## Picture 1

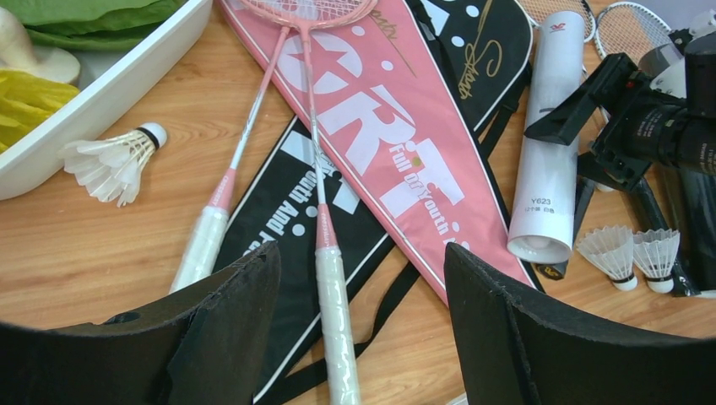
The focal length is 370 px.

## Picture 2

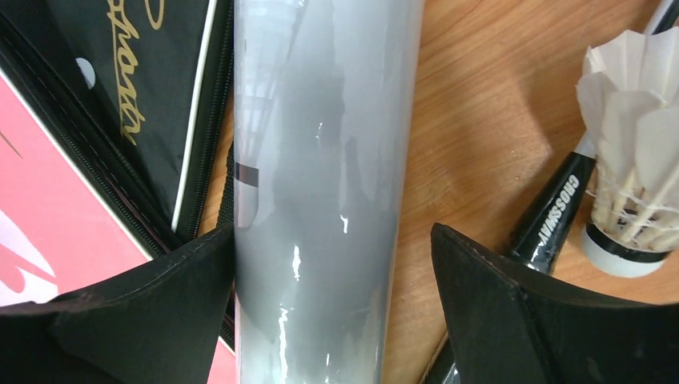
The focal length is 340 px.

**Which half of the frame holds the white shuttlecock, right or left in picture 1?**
Left.

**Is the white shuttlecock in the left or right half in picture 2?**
Right.

